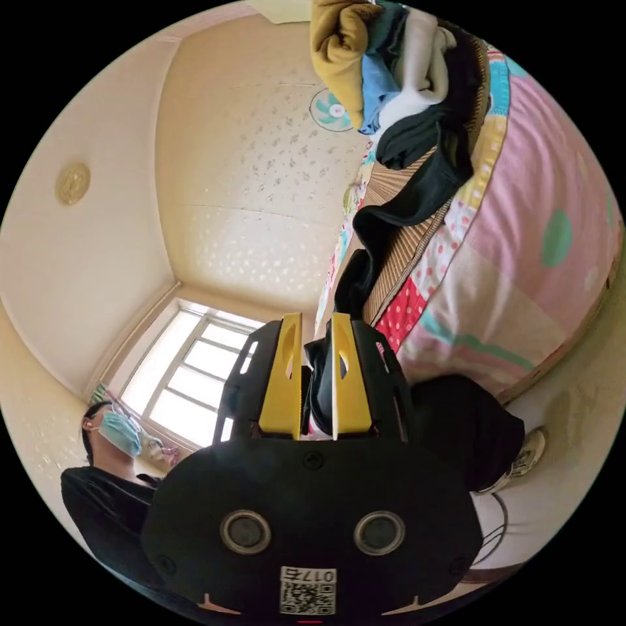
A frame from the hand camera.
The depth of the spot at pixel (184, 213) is 191.8 centimeters.
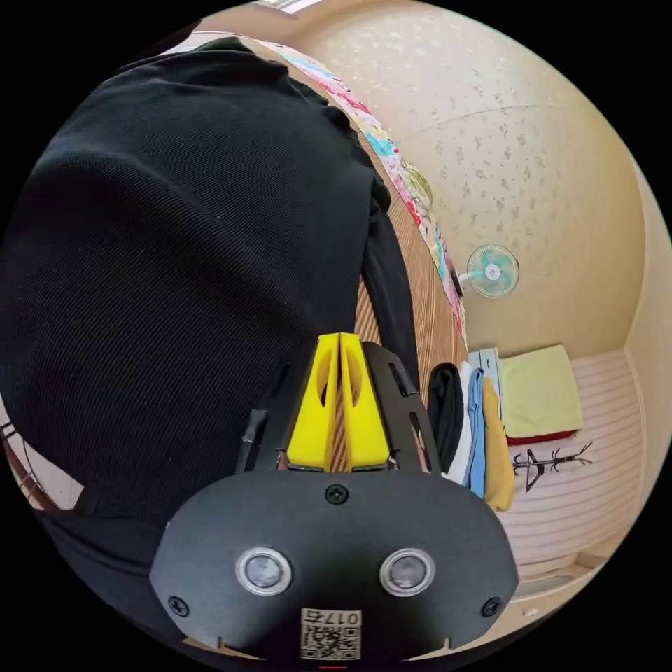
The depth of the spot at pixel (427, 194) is 100.8 centimeters.
